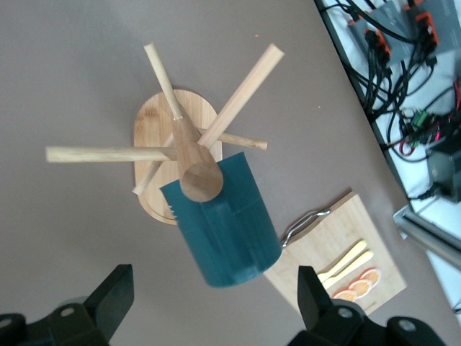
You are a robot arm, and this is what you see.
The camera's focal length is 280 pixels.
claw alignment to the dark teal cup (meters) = right: 0.007 and up: 0.020
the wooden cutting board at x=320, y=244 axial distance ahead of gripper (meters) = 0.385
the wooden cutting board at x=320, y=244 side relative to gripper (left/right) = right
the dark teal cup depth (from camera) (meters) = 0.200
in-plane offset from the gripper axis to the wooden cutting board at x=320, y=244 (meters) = right: 0.186 and down: 0.109
